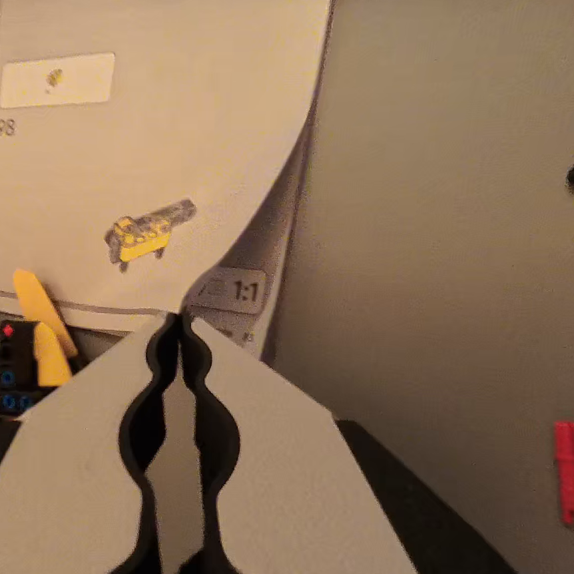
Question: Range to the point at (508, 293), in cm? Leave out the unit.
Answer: 14.8

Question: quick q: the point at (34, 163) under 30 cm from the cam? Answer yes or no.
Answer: Yes

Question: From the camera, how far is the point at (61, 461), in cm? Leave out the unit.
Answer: 7.8

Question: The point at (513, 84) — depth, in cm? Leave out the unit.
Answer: 15.5

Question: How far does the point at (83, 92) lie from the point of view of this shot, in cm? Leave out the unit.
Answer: 19.4

